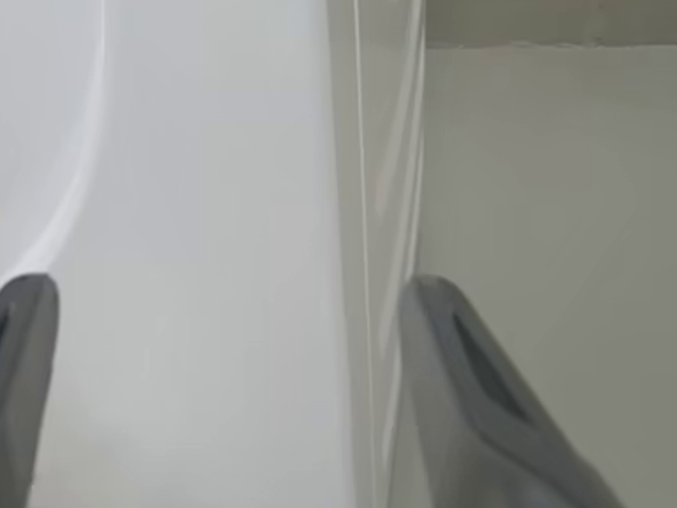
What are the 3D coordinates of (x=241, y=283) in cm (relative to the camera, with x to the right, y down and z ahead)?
(-3.4, 1.0, 29.0)

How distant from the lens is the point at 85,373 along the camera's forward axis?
33.7cm

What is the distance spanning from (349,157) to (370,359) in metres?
0.11

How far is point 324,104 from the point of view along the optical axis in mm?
240

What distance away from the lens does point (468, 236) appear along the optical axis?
722 millimetres

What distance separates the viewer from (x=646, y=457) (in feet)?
1.88

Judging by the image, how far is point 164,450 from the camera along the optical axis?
36.4cm

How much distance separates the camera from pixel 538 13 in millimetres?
902

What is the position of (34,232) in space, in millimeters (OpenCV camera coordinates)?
(-114, -7, 307)

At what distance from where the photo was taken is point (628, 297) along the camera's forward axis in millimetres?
669

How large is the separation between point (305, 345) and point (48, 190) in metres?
0.10

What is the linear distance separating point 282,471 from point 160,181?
0.478ft

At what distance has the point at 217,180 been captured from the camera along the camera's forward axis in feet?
0.86

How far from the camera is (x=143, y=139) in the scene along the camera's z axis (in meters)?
0.26

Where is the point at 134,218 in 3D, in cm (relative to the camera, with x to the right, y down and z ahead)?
(-6.8, -1.1, 27.8)

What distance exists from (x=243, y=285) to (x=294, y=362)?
39mm
